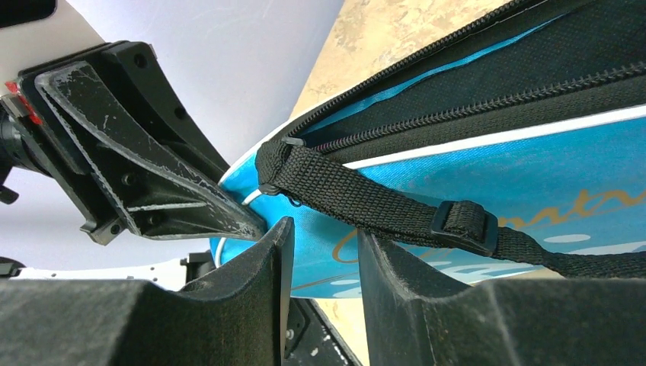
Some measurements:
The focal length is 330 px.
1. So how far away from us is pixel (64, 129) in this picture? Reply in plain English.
That's 159 mm.
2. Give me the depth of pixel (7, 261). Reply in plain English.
399 mm.
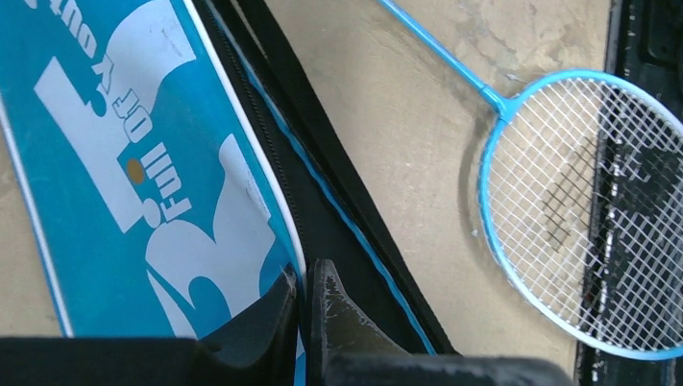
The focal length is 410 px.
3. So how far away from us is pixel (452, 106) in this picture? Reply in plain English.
That's 317 mm.
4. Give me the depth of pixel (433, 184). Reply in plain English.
307 mm.
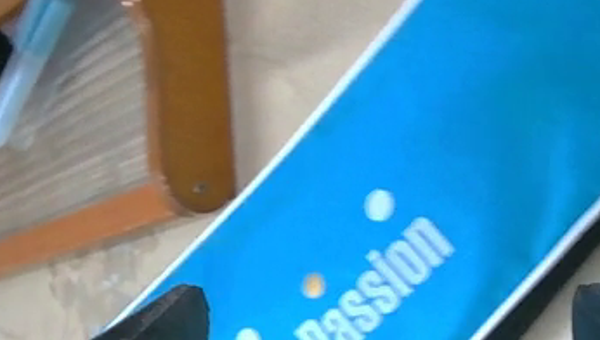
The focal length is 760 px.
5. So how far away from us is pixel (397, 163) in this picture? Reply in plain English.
That's 247 mm.
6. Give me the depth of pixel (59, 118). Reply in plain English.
498 mm.
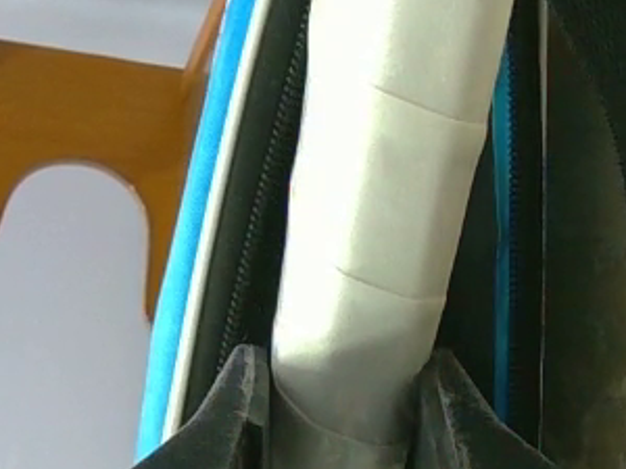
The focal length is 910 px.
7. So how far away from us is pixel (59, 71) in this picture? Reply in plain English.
That's 609 mm.
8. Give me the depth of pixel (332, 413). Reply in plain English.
125 mm.
